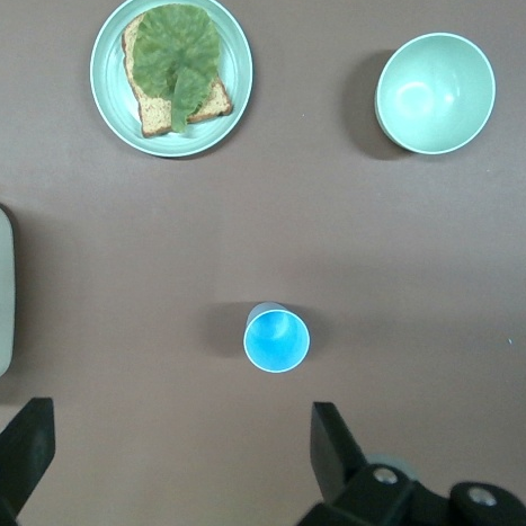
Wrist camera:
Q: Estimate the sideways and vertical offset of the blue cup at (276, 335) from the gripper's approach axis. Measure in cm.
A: right 9.7 centimetres and down 7.4 centimetres
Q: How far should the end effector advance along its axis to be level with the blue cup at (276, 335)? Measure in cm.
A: around 41.5 centimetres
